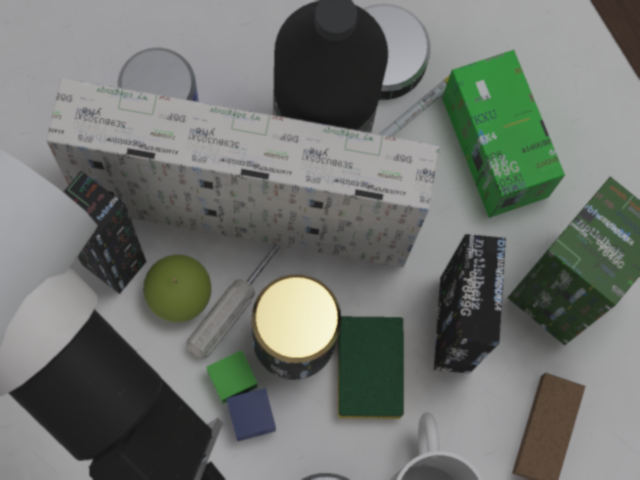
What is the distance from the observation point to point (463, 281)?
1.12 meters

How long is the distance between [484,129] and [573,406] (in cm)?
25.5

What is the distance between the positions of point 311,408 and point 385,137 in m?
0.28

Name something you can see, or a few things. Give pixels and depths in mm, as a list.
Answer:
- pen (415,109): 1323 mm
- block (232,376): 1240 mm

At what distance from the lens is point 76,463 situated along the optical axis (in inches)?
49.08

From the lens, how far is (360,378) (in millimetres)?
1248

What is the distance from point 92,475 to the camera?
83.6cm

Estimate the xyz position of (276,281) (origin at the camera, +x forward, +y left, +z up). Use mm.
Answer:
(1180, 36, -34)

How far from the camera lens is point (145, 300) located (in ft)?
4.21

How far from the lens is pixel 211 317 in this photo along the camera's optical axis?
1.26 meters

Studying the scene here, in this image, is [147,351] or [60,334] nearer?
[60,334]

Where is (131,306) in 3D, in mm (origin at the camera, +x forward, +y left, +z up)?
(1281, 169, -60)

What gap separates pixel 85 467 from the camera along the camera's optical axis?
4.088ft

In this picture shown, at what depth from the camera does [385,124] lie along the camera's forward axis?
4.360 feet

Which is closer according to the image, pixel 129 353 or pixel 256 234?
pixel 129 353

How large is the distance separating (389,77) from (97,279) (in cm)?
32.1

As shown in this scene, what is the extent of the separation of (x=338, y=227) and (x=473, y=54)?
25.8cm

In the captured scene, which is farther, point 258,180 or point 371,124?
point 371,124
